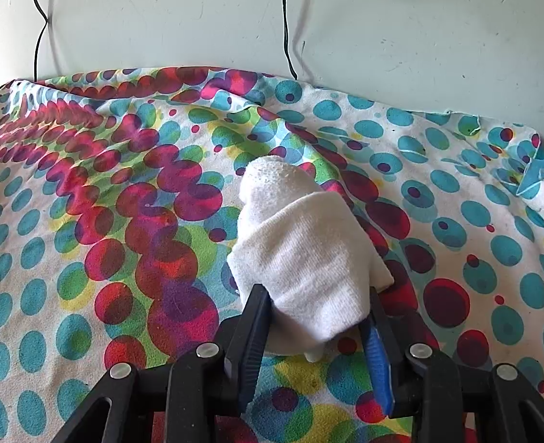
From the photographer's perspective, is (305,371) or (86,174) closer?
(305,371)

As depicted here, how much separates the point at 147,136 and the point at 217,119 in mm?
61

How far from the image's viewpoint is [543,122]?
192mm

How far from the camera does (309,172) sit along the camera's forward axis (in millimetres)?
182

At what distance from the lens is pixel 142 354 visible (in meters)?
0.12

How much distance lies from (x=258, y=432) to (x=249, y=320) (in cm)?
5.2

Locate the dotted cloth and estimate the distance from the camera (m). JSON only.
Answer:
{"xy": [73, 258], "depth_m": 0.151}

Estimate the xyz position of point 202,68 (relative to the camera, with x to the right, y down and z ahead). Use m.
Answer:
(-0.074, -0.152, 0.266)

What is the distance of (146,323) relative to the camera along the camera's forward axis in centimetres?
12.8

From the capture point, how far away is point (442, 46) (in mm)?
190

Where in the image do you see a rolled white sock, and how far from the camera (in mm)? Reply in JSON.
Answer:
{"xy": [295, 248], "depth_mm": 107}

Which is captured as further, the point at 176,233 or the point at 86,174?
the point at 86,174

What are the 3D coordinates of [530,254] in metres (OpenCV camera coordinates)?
(0.170, 0.023, 0.141)

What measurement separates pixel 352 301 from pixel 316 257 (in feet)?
0.07

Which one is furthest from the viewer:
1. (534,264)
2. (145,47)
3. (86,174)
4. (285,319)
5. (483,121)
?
(145,47)

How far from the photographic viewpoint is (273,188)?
121 millimetres

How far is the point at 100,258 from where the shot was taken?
0.15 metres

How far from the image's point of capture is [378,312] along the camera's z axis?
0.312ft

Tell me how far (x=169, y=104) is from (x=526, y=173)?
31.0cm
